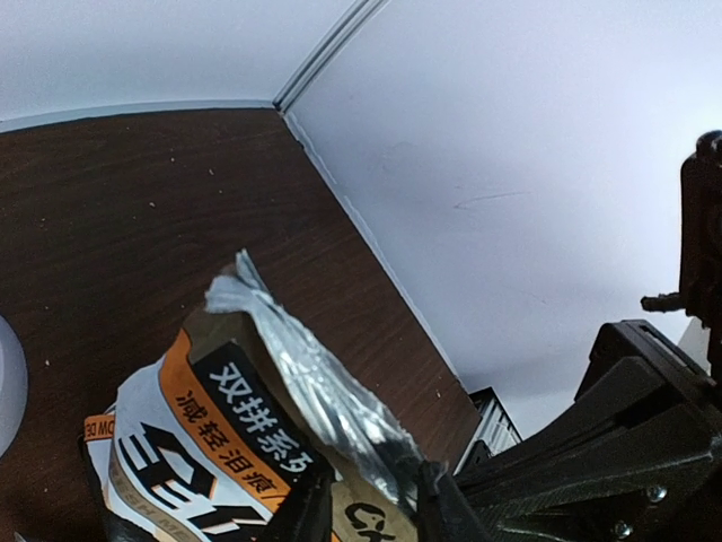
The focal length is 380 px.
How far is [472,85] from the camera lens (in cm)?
53.4

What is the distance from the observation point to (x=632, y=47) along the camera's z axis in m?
0.389

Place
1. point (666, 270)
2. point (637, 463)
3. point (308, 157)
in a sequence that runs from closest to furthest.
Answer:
point (637, 463)
point (666, 270)
point (308, 157)

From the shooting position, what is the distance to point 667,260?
0.466 m

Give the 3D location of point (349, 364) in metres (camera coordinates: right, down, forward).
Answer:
(-0.029, 0.110, 0.502)

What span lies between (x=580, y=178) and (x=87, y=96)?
0.715m

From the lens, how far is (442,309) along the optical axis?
0.695 meters

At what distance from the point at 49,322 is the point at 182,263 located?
0.169 meters

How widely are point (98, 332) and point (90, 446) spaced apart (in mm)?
184

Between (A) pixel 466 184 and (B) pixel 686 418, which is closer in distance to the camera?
(B) pixel 686 418

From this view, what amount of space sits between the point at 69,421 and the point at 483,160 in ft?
2.079

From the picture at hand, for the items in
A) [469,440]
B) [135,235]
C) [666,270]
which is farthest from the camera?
[469,440]

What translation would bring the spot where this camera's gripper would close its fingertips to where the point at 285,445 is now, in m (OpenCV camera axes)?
(-0.027, -0.002, 0.015)

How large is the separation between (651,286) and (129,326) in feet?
2.323

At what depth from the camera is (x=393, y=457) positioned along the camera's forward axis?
0.100 m

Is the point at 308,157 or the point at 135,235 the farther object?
the point at 308,157

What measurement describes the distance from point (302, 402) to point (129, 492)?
117 millimetres

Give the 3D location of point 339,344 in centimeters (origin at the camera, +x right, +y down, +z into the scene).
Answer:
(-4.2, 8.5, 50.7)

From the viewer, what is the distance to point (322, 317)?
508 mm

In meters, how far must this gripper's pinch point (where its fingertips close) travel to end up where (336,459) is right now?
0.016

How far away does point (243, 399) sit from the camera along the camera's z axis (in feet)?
0.349

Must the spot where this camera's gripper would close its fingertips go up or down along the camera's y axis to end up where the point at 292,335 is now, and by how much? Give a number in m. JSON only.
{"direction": "up", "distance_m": 0.038}

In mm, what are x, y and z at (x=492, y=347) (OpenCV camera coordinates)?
(225, 120, 670)

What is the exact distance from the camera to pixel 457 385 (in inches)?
25.45

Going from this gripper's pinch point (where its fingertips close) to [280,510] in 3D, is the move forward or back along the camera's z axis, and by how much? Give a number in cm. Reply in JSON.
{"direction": "back", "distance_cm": 2.6}

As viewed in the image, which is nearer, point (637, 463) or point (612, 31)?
point (637, 463)

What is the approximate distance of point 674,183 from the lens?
42.6 centimetres
